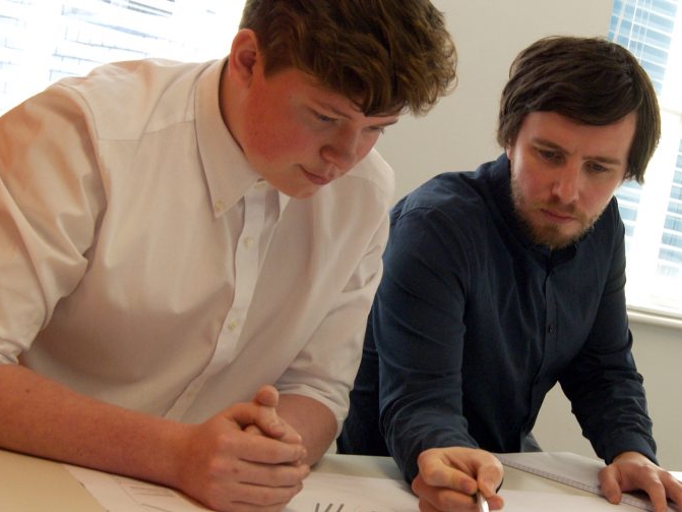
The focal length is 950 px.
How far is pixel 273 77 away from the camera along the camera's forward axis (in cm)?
111

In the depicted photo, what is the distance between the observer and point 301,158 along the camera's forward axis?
45.0 inches

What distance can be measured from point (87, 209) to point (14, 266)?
0.11 m

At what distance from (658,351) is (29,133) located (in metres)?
2.80

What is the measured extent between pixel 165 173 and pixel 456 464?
0.51 m

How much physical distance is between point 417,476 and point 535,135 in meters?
0.70

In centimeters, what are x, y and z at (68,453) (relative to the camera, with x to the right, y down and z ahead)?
(-28, 21, 103)

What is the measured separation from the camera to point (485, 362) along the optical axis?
166 cm

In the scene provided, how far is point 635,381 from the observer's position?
1.78 m

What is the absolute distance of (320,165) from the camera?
3.76 feet

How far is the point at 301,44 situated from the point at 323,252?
35cm

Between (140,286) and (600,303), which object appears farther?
(600,303)

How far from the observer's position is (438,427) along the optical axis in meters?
1.33

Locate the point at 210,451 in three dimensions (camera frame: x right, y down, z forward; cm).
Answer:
(-13, 20, 98)

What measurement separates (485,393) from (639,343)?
1.87 metres

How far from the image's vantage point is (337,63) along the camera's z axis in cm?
103

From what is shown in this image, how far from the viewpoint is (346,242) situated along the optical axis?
135 cm

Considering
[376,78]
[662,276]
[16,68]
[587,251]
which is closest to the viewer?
[376,78]

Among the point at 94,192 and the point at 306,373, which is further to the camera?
the point at 306,373

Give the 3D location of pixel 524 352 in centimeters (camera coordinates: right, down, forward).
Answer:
(33, 17, 170)

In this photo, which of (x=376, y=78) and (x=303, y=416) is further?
(x=303, y=416)

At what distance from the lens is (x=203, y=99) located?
1.23 m

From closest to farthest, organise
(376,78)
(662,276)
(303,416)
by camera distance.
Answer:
1. (376,78)
2. (303,416)
3. (662,276)
